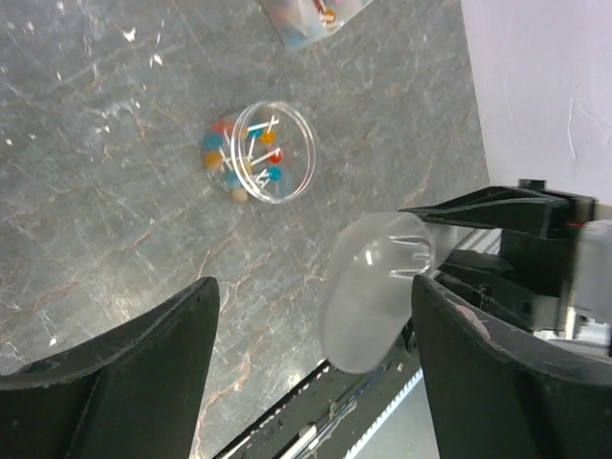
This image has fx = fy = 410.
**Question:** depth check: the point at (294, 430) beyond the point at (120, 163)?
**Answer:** yes

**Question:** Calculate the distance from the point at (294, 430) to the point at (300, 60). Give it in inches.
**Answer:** 15.2

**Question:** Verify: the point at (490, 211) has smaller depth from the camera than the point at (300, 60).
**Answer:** yes

